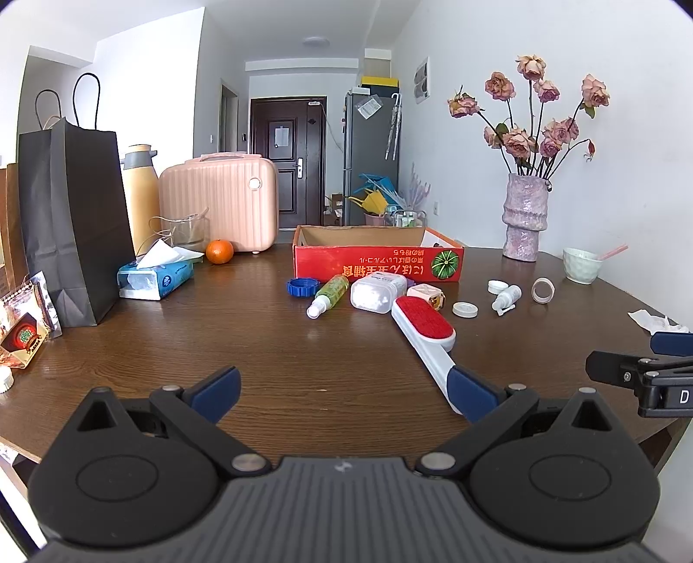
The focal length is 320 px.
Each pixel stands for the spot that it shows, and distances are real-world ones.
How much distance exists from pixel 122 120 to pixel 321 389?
3402 millimetres

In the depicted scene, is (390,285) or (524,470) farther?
(390,285)

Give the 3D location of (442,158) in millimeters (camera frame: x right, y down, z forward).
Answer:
(641, -858, 1955)

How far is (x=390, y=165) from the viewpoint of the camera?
3155mm

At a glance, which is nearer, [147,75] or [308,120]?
[147,75]

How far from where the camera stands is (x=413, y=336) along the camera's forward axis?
377 millimetres

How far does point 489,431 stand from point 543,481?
0.076 feet

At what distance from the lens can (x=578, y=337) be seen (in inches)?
15.75

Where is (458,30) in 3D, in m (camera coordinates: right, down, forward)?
(0.686, -1.569, 1.417)

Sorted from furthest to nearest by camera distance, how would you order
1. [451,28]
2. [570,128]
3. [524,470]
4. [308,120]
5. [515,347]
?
1. [308,120]
2. [451,28]
3. [570,128]
4. [515,347]
5. [524,470]

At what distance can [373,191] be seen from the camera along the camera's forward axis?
290.5 centimetres

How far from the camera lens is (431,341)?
358mm

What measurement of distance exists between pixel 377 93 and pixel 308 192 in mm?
2187

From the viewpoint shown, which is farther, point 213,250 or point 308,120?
point 308,120

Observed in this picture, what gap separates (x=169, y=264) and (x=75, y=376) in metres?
0.30

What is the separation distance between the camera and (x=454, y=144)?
175.2 centimetres

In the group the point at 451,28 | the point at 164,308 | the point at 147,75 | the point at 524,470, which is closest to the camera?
the point at 524,470

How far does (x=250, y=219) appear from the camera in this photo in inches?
29.07

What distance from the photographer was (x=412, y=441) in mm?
243

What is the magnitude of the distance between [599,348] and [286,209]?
490.4cm

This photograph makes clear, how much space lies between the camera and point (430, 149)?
85.98 inches

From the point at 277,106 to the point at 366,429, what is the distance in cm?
508.3

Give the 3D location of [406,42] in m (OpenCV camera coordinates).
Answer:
(0.606, -2.425, 2.469)
